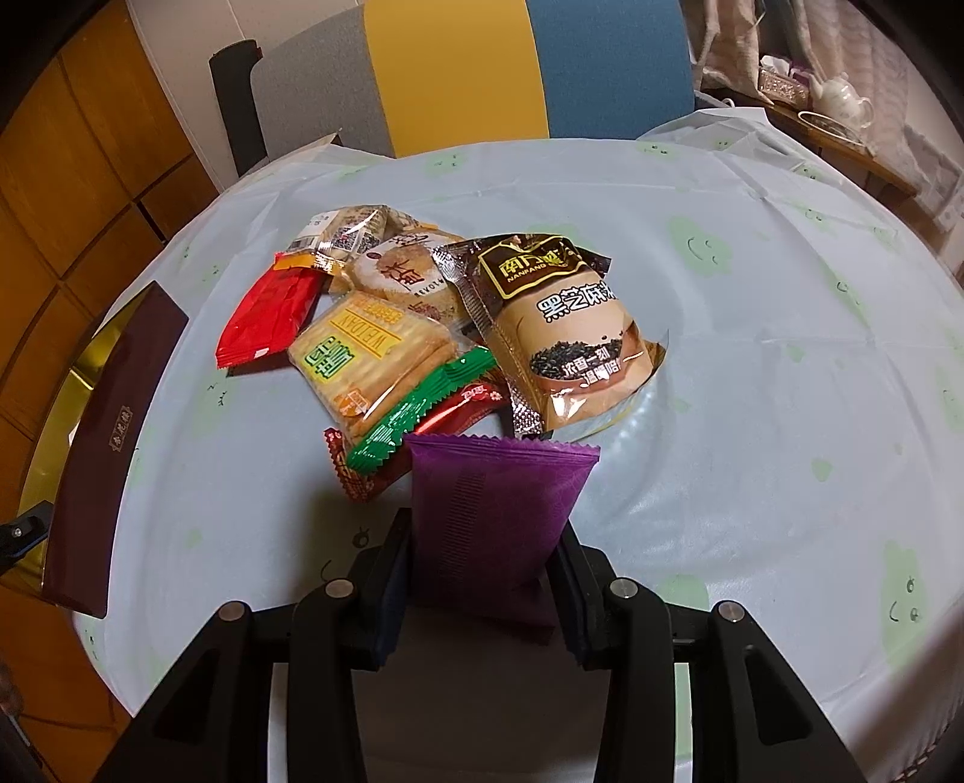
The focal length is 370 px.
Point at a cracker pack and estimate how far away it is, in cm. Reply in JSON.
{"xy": [368, 362], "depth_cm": 12.9}
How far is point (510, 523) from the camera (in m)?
0.092
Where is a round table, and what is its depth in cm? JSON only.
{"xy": [784, 392], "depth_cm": 12.8}
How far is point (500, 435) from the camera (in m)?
0.143
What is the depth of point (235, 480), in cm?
15.3
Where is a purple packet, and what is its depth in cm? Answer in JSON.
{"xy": [491, 518], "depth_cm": 9.2}
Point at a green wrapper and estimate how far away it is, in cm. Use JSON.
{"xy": [422, 410], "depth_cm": 12.1}
